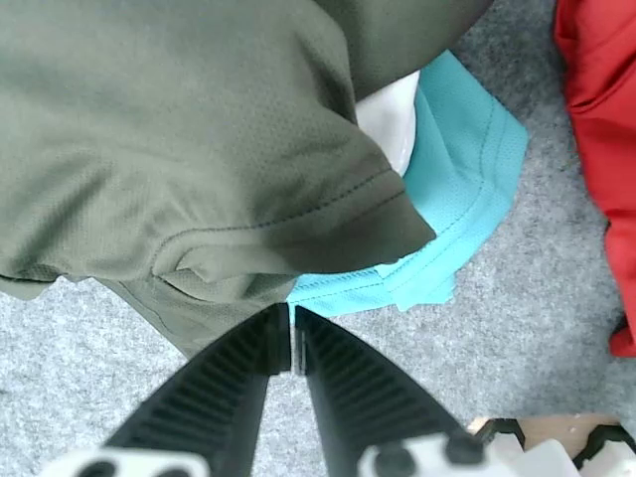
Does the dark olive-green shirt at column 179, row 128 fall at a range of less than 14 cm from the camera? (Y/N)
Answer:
Y.
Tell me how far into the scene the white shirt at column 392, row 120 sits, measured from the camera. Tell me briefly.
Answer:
13.9 cm from the camera.
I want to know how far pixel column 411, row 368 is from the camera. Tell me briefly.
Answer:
23.2 cm.
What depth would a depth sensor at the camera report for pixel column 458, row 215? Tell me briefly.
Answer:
Estimated at 16.9 cm.
